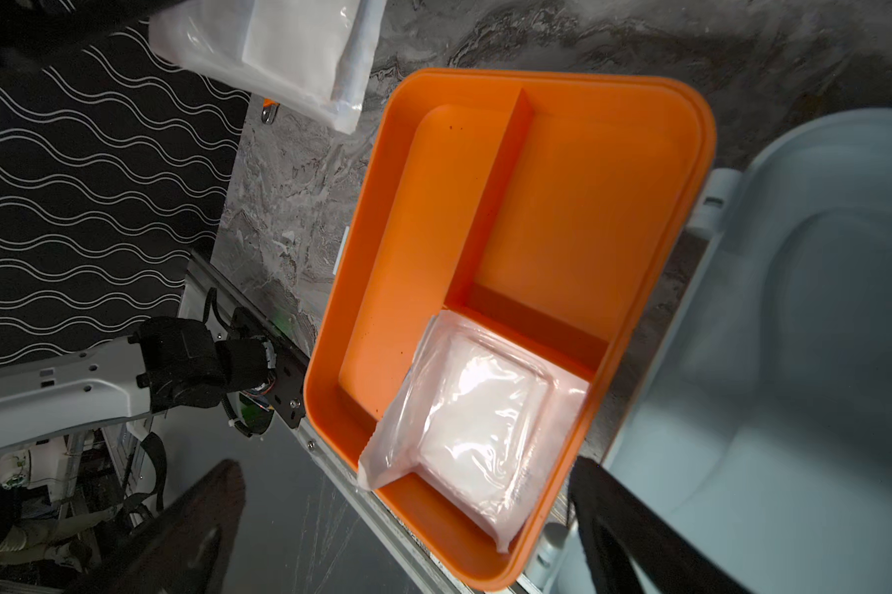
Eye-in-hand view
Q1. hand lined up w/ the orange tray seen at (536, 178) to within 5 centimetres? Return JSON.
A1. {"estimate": false}

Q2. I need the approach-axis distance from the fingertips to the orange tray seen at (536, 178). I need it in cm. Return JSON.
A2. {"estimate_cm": 11.6}

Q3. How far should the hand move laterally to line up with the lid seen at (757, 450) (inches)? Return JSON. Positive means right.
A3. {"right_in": 5.3}

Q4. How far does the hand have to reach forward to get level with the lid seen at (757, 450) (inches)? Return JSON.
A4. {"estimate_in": 1.1}

